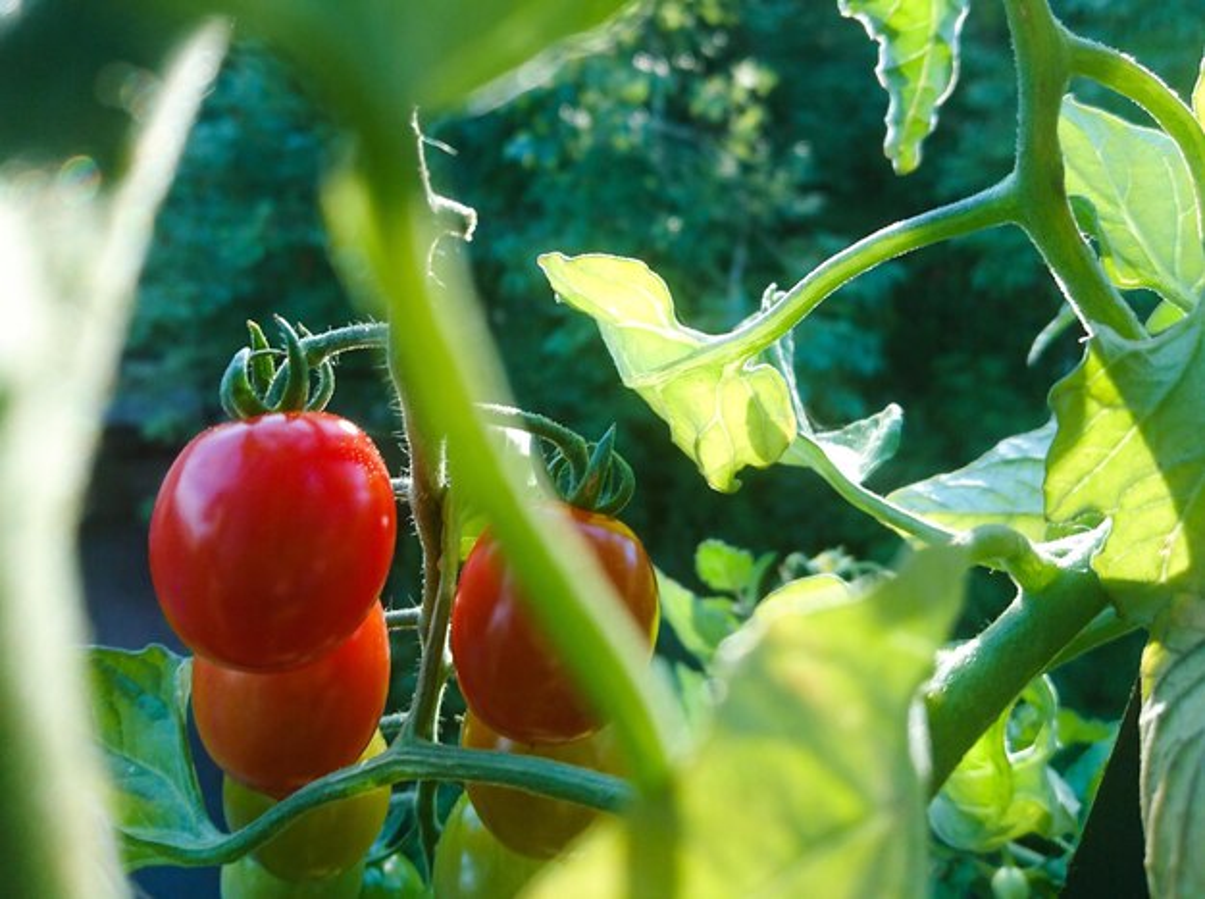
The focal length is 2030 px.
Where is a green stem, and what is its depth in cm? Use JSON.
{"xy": [399, 772], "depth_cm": 25.2}
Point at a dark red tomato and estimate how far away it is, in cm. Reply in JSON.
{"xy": [272, 538], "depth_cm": 28.1}
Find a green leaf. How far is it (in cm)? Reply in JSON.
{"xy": [692, 395], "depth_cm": 31.3}
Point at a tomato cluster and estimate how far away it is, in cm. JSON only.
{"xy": [282, 624], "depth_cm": 27.7}
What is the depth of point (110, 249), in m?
0.152
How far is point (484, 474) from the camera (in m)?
0.156
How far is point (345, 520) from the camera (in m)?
0.281
